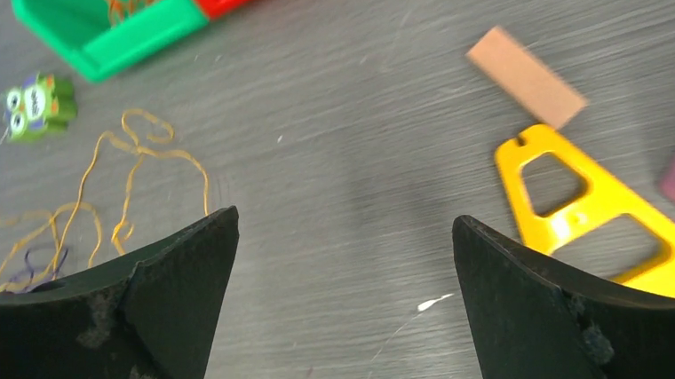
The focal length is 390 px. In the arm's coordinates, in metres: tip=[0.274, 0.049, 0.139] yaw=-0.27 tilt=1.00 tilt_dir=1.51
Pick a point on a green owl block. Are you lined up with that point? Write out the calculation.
Green owl block: at (39, 103)
Going straight down, the gripper lands at: (402, 214)
Offset right in the picture ≈ -0.330 m
Offset up in the picture ≈ 0.098 m
Picture right, in the arm's axes = (cos(yaw), sin(yaw)) = (cos(-0.27), sin(-0.27)) = (0.964, -0.267)
Picture up, in the arm's axes = (-sin(yaw), cos(yaw)) = (0.267, 0.964)
Move = offset right × picture right + offset up × picture up = -0.330 × (0.964, -0.267) + 0.098 × (0.267, 0.964) = (-0.292, 0.183) m
Goal = tip + move = (0.274, 0.049) + (-0.292, 0.183) = (-0.018, 0.232) m
Distance to move = √((-0.292)² + 0.183²) = 0.345 m
Lined up (within 0.02 m)? 0.345 ≥ 0.02, so no
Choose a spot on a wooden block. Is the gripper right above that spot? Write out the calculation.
Wooden block: at (551, 99)
Going straight down, the gripper lands at: (402, 214)
Offset right in the picture ≈ 0.096 m
Offset up in the picture ≈ 0.070 m
Picture right, in the arm's axes = (cos(yaw), sin(yaw)) = (cos(-0.27), sin(-0.27)) = (0.964, -0.267)
Picture up, in the arm's axes = (-sin(yaw), cos(yaw)) = (0.267, 0.964)
Move = offset right × picture right + offset up × picture up = 0.096 × (0.964, -0.267) + 0.070 × (0.267, 0.964) = (0.111, 0.042) m
Goal = tip + move = (0.274, 0.049) + (0.111, 0.042) = (0.385, 0.091) m
Distance to move = √(0.111² + 0.042²) = 0.119 m
Lined up (within 0.02 m)? 0.119 ≥ 0.02, so no
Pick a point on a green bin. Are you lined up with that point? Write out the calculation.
Green bin: at (59, 6)
Going straight down, the gripper lands at: (402, 214)
Offset right in the picture ≈ -0.263 m
Offset up in the picture ≈ 0.163 m
Picture right, in the arm's axes = (cos(yaw), sin(yaw)) = (cos(-0.27), sin(-0.27)) = (0.964, -0.267)
Picture up, in the arm's axes = (-sin(yaw), cos(yaw)) = (0.267, 0.964)
Move = offset right × picture right + offset up × picture up = -0.263 × (0.964, -0.267) + 0.163 × (0.267, 0.964) = (-0.210, 0.227) m
Goal = tip + move = (0.274, 0.049) + (-0.210, 0.227) = (0.064, 0.276) m
Distance to move = √((-0.210)² + 0.227²) = 0.309 m
Lined up (within 0.02 m)? 0.309 ≥ 0.02, so no
